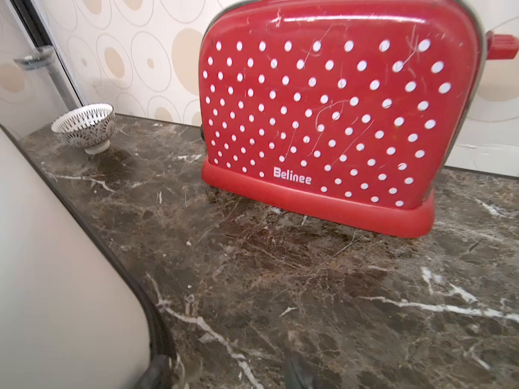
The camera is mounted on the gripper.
How far in front of the end effector tip, along its axis, is the red dotted toaster at pixel (336, 86)? Reply in plain English. Close to 17.2 centimeters.
tell me up or down in the wrist image to point at the red dotted toaster at pixel (336, 86)
Reply in plain English. In the picture, up.
How big is the sideways gap from the hand to the red dotted toaster at pixel (336, 86), and which way? Reply in plain English. Estimate: 8.9 centimeters right.
